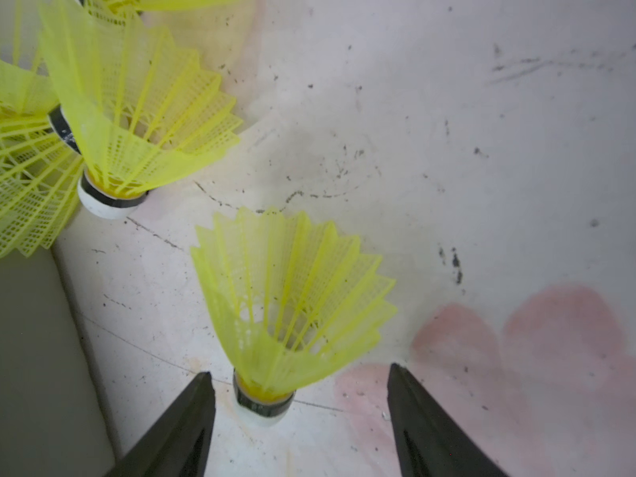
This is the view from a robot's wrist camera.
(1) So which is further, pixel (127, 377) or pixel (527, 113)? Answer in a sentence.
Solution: Given pixel (127, 377) and pixel (527, 113), the farther one from the lens is pixel (127, 377).
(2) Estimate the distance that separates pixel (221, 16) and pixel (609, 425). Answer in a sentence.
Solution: A straight line from pixel (221, 16) to pixel (609, 425) would be 8.0 in long.
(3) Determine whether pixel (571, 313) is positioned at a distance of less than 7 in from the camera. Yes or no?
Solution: Yes.
